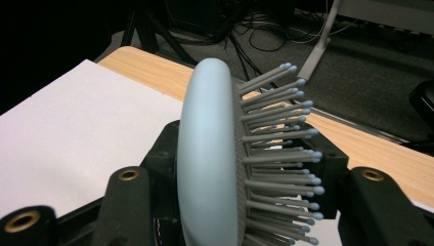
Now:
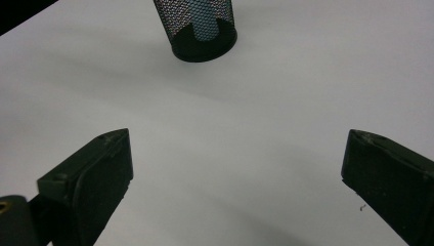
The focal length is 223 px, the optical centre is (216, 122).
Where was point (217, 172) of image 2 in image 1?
out of view
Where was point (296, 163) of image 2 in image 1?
out of view
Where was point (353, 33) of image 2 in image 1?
out of view
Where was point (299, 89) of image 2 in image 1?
out of view
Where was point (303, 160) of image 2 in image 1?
out of view
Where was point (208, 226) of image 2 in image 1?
out of view
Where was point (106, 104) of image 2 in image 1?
out of view
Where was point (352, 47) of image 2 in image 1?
out of view
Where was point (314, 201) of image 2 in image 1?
out of view
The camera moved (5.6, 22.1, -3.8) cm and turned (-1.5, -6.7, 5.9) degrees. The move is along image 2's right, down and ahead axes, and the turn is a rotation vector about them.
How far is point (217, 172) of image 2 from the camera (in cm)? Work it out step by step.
Same point in image 1: out of view, so can't triangulate
Depth by eye ≈ 17.2 cm
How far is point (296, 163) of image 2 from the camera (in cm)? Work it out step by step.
Same point in image 1: out of view, so can't triangulate
Depth by eye ≈ 16.5 cm
